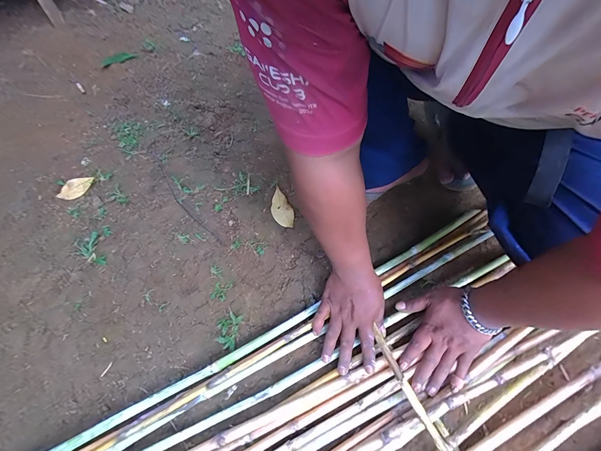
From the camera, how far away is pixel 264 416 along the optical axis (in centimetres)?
46.1

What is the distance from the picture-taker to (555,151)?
34.7cm

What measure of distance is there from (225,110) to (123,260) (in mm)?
432

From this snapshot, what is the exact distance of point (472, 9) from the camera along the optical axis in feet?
0.525

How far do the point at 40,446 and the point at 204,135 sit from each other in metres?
0.655

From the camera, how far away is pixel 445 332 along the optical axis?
46.8 cm

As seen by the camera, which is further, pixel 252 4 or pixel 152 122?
pixel 152 122

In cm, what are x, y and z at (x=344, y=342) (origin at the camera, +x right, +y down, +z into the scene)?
(7.2, 19.3, 48.4)

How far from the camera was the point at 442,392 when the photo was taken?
1.532 feet

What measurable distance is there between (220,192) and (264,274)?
0.216m

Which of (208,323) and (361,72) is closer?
(361,72)

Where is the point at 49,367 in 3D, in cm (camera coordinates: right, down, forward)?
(-44.8, 25.3, 52.6)

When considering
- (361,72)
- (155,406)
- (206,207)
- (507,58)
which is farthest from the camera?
(206,207)

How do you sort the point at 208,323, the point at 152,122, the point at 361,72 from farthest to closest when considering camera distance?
the point at 152,122
the point at 208,323
the point at 361,72

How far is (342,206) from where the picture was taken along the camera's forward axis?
0.360 meters

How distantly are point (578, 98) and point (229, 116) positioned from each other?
27.21 inches

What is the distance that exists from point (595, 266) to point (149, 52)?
1.039 metres

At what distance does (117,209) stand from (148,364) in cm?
34.5

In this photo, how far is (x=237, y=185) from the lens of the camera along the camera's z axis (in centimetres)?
66.3

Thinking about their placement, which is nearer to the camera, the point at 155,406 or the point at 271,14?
the point at 271,14

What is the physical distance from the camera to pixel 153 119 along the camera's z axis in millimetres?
744

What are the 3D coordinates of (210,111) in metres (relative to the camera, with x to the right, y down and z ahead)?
(-0.227, -0.287, 0.745)

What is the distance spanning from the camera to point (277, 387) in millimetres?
478
